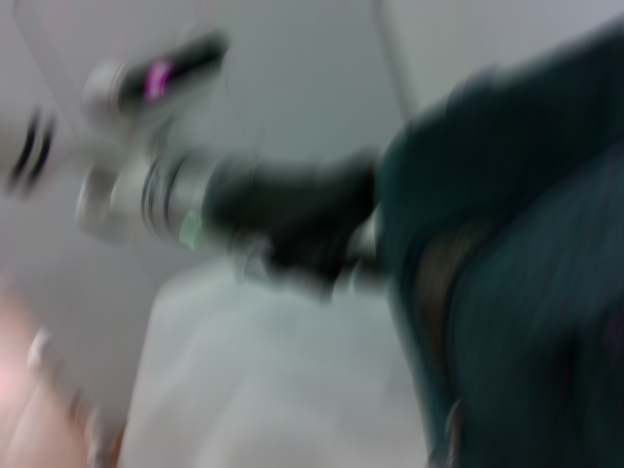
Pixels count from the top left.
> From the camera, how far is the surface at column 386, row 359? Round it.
40cm
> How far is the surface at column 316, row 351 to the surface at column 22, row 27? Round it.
110cm
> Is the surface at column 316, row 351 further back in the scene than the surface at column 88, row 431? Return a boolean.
false
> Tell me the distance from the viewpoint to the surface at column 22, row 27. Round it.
121cm
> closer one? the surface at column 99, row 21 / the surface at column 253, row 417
the surface at column 253, row 417
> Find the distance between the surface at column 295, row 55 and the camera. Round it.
132cm
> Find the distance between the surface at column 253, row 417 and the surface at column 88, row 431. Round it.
130cm
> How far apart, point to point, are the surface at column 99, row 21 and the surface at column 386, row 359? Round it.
111cm
